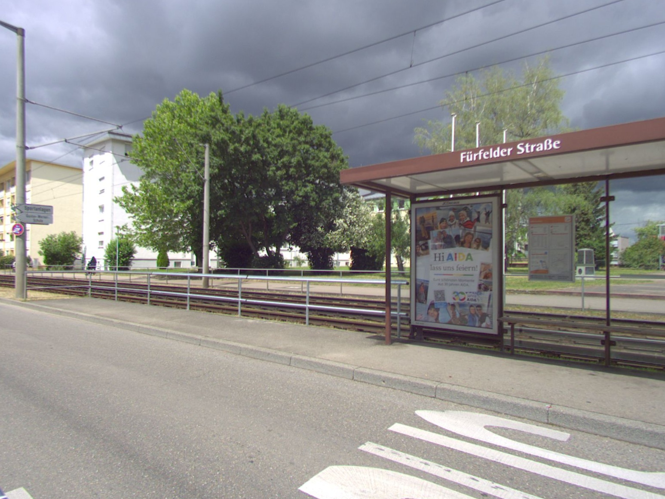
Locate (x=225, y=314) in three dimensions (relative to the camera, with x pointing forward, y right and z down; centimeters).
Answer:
(1175, -299, 174)

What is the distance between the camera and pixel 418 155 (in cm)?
500

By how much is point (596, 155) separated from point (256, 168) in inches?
857

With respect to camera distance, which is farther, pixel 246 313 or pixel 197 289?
pixel 197 289

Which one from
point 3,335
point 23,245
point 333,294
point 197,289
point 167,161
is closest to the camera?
point 3,335

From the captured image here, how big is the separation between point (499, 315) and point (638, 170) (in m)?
2.31

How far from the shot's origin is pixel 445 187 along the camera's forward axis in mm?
6581

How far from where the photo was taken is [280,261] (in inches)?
1107

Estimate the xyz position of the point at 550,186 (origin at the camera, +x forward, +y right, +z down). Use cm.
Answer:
(577, 281, -79)

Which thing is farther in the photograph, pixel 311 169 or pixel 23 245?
pixel 23 245

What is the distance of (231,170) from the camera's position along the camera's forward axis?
960 inches

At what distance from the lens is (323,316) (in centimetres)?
1163

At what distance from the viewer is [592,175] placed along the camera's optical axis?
5.51 m

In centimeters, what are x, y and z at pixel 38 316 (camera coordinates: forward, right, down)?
(1051, -753, 166)

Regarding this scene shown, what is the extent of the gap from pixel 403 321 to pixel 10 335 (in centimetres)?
817

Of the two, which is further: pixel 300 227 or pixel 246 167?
pixel 300 227

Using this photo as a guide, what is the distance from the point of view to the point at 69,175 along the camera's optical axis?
58.0 metres

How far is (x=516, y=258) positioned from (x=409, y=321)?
450 cm

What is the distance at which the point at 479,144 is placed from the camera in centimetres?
465

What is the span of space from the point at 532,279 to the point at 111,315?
861 centimetres

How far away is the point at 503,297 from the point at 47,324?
9.20 metres

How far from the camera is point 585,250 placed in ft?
18.3

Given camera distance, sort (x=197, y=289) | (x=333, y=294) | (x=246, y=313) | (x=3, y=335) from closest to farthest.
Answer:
(x=3, y=335) < (x=246, y=313) < (x=333, y=294) < (x=197, y=289)
